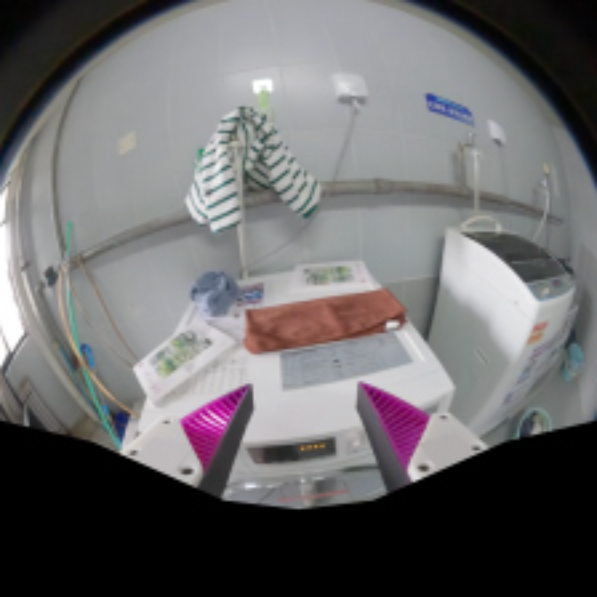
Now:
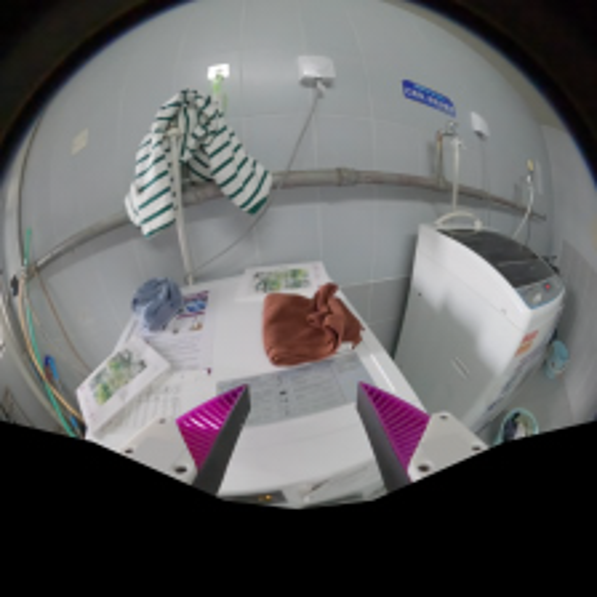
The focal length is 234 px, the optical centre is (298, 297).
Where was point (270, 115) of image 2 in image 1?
[314, 130]
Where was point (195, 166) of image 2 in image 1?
[254, 175]
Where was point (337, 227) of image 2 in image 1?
[375, 230]
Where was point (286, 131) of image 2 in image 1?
[329, 145]
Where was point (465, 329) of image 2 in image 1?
[485, 321]
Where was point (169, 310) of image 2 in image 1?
[229, 298]
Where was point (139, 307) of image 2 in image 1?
[199, 296]
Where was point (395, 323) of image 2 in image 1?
[426, 320]
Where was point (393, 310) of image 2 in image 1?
[424, 307]
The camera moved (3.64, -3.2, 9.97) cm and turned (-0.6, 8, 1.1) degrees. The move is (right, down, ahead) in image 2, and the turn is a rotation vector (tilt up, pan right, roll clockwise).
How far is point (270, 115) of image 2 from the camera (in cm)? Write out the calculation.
In image 1: (314, 130)
Lens distortion: too large to triangulate
Estimated depth ≈ 50.0 cm
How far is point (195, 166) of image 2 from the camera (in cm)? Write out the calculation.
In image 1: (254, 175)
Lens distortion: too large to triangulate
Estimated depth ≈ 46.4 cm
